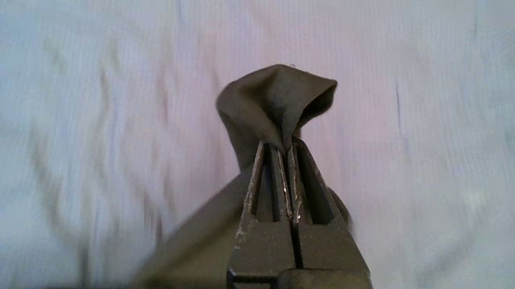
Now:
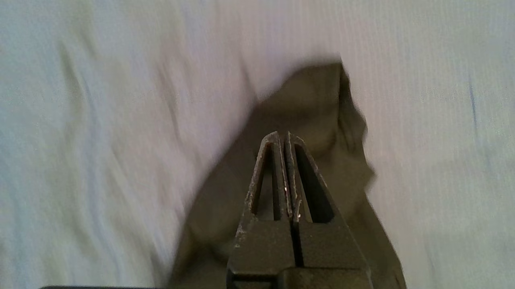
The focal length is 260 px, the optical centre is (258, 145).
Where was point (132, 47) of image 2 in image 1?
[141, 64]
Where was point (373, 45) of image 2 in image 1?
[314, 57]
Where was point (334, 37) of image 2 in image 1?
[284, 53]
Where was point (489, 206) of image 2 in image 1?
[405, 181]
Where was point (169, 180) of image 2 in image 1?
[160, 149]
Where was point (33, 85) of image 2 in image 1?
[82, 88]
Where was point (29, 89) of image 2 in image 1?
[79, 91]
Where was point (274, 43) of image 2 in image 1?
[238, 58]
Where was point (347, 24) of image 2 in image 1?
[295, 43]
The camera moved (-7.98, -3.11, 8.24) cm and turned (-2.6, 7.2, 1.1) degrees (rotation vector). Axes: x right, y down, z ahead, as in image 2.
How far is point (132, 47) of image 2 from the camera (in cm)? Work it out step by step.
Same point in image 1: (141, 64)
Lens distortion: small
Corrected for the turn = (141, 64) rotated by (2.6, -7.2, -1.1) degrees = (95, 47)
Parallax in x = 95 - 132 = -37 px
Pixels from centre = 95 - 258 = -163 px
Depth = (focal length * move right - pixels from centre * move ahead) / parallax = (260 * (-7.98) - (-163) * 8.24) / (-37) = (-2074.8 - (-1343.12)) / (-37) = -731.68 / (-37) = 19.8 cm
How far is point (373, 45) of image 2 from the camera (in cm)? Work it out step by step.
Same point in image 1: (314, 57)
Lens distortion: small
Corrected for the turn = (314, 57) rotated by (2.6, -7.2, -1.1) degrees = (279, 45)
Parallax in x = 279 - 373 = -94 px
Pixels from centre = 279 - 258 = 21 px
Depth = (focal length * move right - pixels from centre * move ahead) / parallax = (260 * (-7.98) - 21 * 8.24) / (-94) = (-2074.8 - 173.04) / (-94) = -2247.84 / (-94) = 23.9 cm
